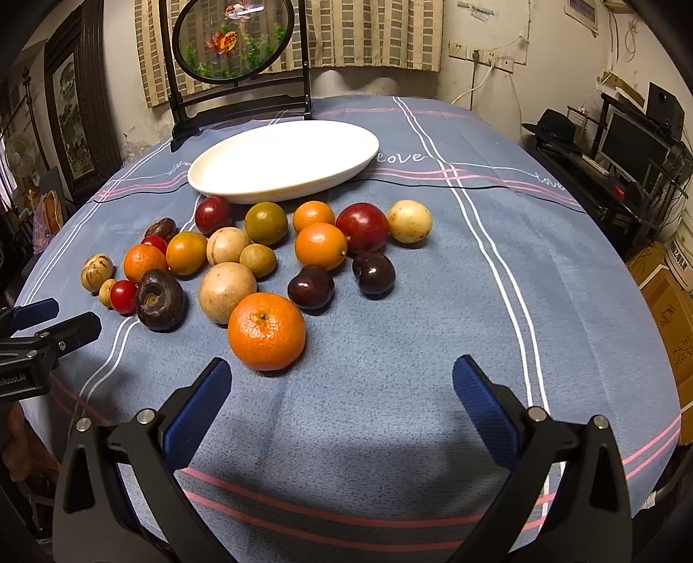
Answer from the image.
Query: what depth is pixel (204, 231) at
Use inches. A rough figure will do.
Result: 9 in
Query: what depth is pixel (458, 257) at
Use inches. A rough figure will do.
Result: 8 in
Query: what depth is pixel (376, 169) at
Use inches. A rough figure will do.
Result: 12 in
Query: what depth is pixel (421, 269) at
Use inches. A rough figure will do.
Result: 8 in
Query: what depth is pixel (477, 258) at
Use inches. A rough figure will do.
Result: 8 in
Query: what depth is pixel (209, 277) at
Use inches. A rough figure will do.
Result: 7 in
